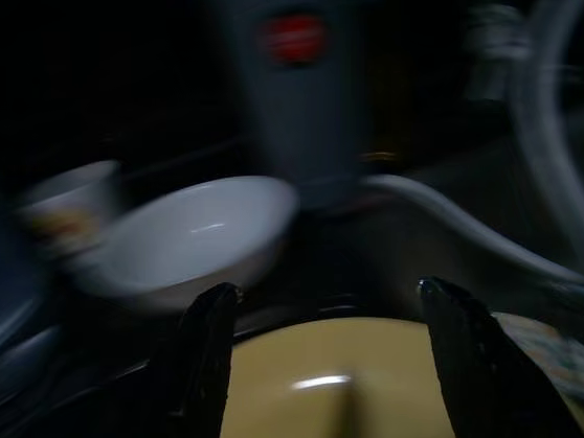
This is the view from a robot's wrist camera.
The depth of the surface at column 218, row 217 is 381 mm.
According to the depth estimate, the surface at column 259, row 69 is 355 mm from the camera.
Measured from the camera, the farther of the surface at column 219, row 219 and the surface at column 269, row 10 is the surface at column 219, row 219.
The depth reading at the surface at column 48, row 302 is 358 mm.
